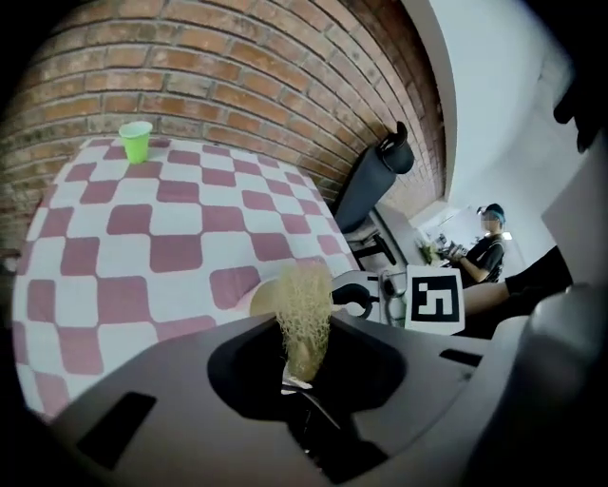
(1) Estimate the camera's range to the spot at pixel [213, 158].
A. 53.0 centimetres
B. 33.0 centimetres
Solution: B
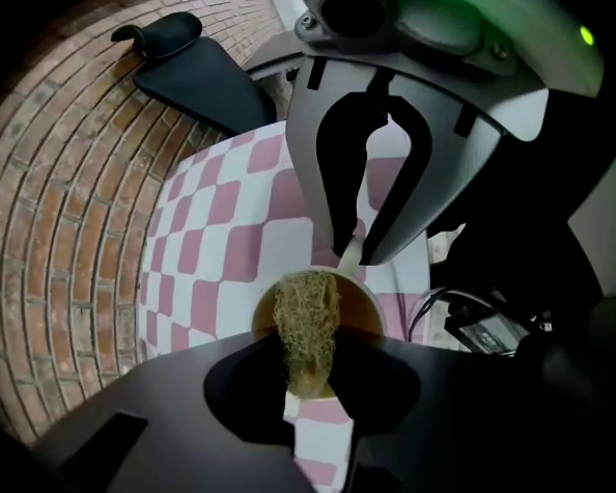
(2) Estimate the camera's range to the spot at pixel [306, 280].
A. 4.6 centimetres
B. 9.9 centimetres
Solution: B
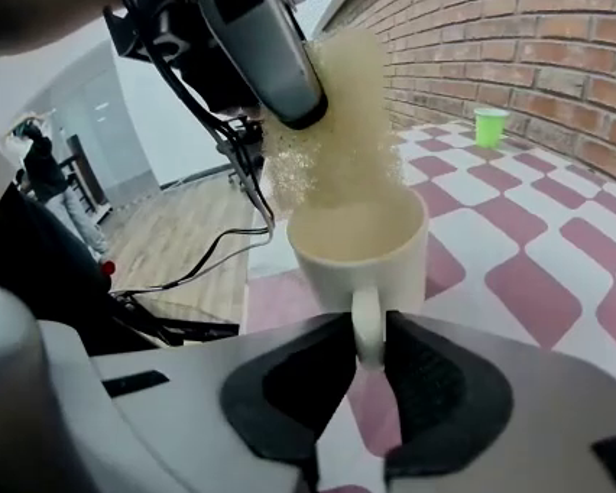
(3) Estimate the camera's range to the spot at pixel [540, 28].
A. 6.5 centimetres
B. 13.7 centimetres
Solution: B
